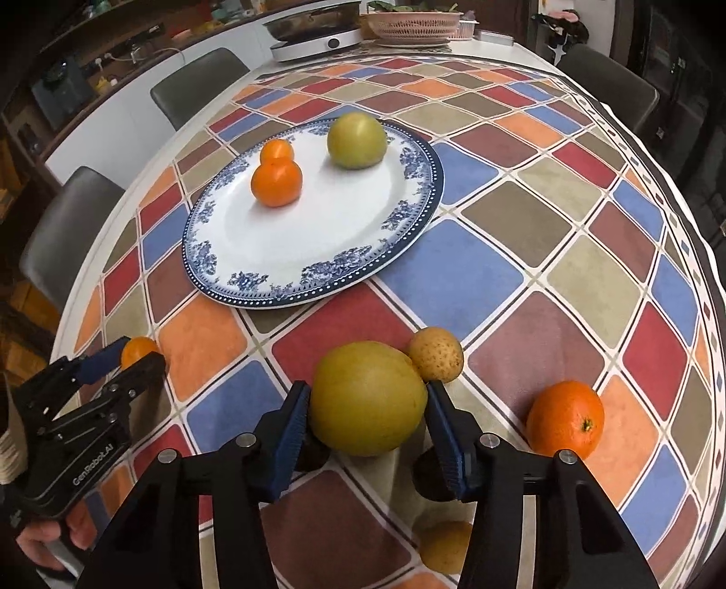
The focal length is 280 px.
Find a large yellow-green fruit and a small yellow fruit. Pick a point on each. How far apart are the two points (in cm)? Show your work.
Large yellow-green fruit: pixel (369, 393), depth ≈ 9.6 cm
Small yellow fruit: pixel (434, 350), depth ≈ 11.8 cm
Offset in the image plane ≈ 3.1 cm
Depth offset = 11.8 - 9.6 = 2.2 cm
Distance = √(offset in the image plane² + depth offset²) = √(3.1² + 2.2²) = 3.8 cm
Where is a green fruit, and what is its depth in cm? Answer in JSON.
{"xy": [356, 137], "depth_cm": 18.1}
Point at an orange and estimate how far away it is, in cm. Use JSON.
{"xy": [276, 185], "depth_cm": 18.0}
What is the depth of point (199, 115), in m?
0.417
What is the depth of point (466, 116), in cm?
24.0
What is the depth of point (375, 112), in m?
0.262
